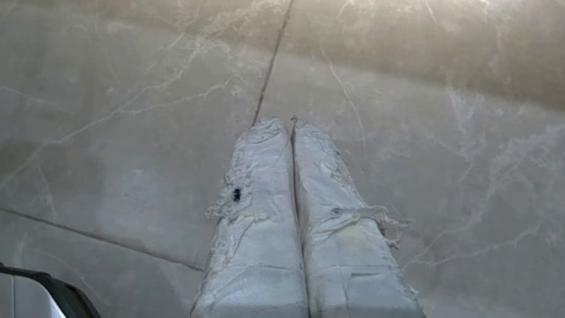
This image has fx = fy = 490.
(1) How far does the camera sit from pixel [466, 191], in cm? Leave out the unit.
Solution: 64.8
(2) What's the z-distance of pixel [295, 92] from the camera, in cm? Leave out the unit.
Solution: 69.7
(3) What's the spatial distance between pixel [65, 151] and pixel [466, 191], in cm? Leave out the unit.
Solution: 55.4
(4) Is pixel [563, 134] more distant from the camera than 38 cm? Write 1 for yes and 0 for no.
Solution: 1
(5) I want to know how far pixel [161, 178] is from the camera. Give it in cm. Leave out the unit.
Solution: 65.9
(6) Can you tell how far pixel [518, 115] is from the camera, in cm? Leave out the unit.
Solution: 68.2
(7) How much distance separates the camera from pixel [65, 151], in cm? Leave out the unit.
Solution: 67.4
